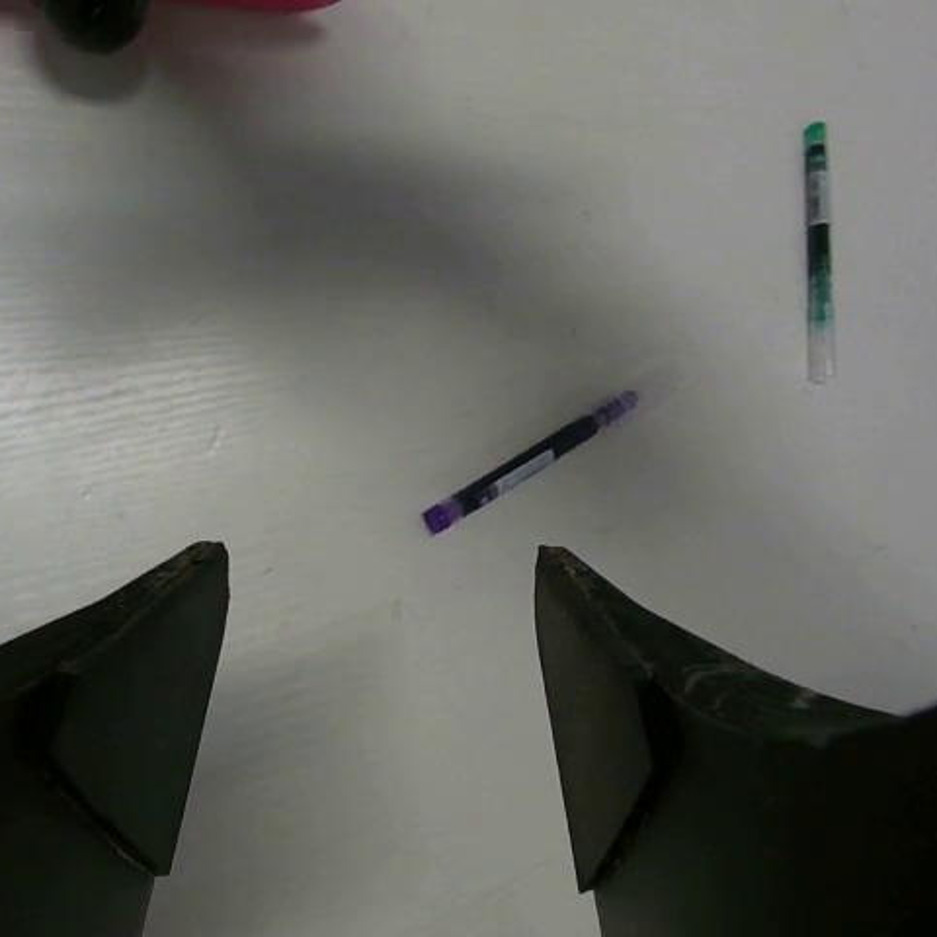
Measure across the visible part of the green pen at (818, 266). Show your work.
Physical size ≈ 14.1 cm
Edge pixels: (814, 123), (822, 381)
Size in pixels = √((822 - 814)² + (381 - 123)²) = 258 px
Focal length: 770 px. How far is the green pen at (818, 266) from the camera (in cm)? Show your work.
Distance from the camera = focal length × physical size / size in pixels = 770 × 14.1 / 258 = 42.1 cm
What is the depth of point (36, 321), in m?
0.218
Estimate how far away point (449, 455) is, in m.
0.283
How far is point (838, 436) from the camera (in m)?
0.404
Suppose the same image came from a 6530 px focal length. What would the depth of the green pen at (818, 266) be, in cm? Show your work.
Distance from the camera = focal length × physical size / size in pixels = 6530 × 14.1 / 258 = 356.9 cm
